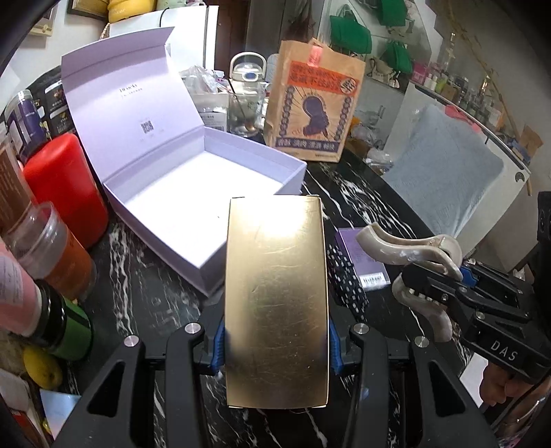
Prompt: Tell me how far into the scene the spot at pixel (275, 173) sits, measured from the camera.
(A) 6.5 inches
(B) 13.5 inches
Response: B

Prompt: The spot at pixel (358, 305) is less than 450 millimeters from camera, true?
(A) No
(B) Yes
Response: B

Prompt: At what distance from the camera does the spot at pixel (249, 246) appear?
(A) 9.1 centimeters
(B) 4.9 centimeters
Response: A

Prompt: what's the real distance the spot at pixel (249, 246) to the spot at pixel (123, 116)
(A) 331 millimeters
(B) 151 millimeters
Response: A

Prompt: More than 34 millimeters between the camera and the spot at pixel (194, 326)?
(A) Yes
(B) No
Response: A

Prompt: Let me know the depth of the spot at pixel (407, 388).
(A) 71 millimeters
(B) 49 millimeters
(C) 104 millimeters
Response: B

